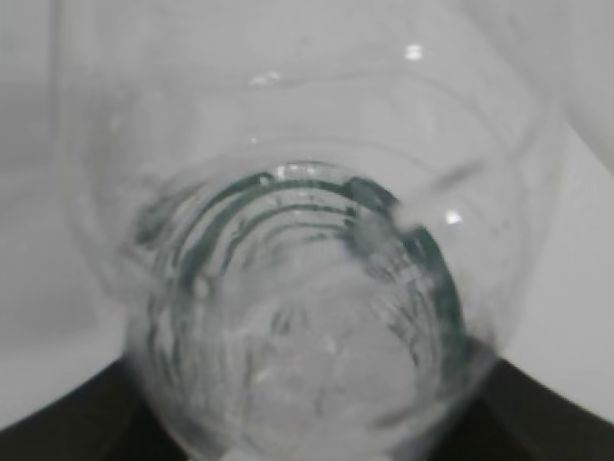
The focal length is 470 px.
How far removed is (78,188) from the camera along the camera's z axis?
247mm

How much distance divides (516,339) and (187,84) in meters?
0.250

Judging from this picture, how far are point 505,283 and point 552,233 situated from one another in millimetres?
68

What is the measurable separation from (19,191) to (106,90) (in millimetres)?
81

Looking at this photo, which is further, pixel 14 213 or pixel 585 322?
pixel 585 322

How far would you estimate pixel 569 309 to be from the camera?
30.0cm

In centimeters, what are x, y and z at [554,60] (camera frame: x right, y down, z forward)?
(19.6, -12.1, 37.9)

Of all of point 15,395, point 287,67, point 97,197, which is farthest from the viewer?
point 287,67

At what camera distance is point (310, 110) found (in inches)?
12.22

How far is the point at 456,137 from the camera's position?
0.336 metres

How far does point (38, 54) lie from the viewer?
279 mm

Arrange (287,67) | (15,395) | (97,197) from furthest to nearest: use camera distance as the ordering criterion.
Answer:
(287,67) > (97,197) > (15,395)

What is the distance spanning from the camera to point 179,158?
0.893 ft

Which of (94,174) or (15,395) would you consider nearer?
(15,395)

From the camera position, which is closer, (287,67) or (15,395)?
(15,395)

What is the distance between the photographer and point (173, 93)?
11.42 inches

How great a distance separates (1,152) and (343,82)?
0.681ft

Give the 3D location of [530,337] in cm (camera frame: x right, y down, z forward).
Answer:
(12.9, 7.3, 27.8)

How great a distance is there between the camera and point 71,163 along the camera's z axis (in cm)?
25.2

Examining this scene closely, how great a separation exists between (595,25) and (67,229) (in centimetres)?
38.9

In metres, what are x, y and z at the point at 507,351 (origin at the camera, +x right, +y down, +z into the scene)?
(0.112, 0.079, 0.268)

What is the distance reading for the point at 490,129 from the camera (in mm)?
348

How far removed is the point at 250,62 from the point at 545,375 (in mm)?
260
